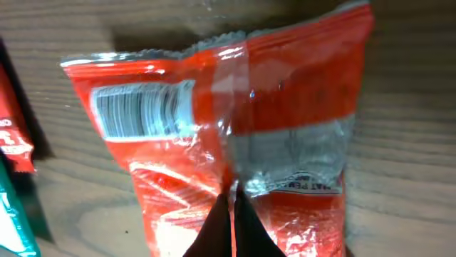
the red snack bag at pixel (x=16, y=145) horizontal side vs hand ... Left
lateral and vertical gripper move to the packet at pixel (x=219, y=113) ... 2 mm to the left and 43 mm up
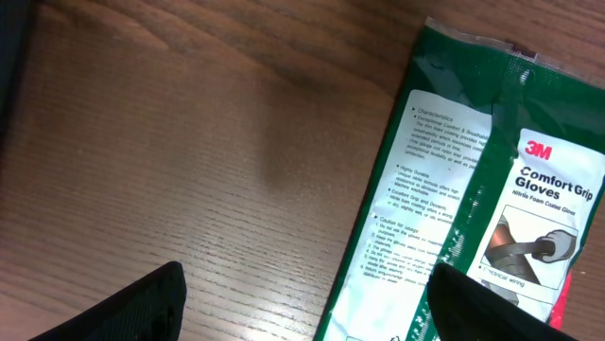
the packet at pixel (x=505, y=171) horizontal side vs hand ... Right
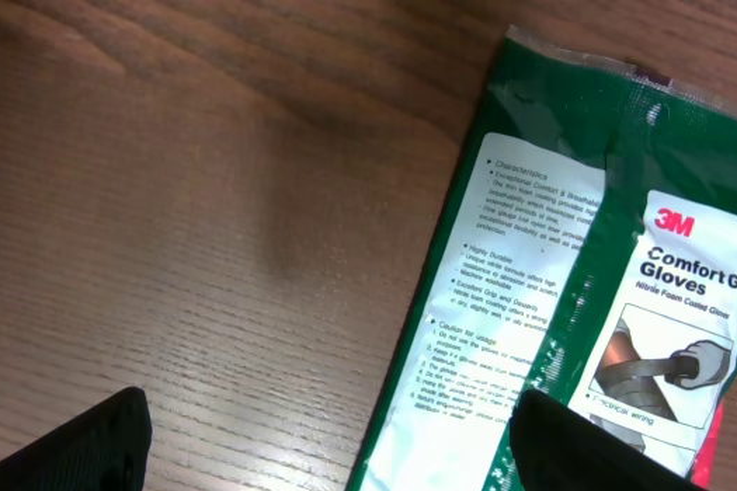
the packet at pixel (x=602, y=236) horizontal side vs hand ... Right
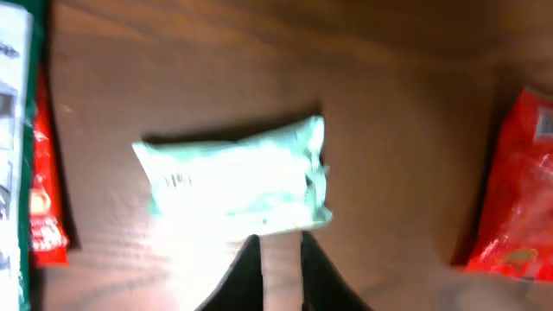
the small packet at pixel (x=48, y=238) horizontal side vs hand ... Left
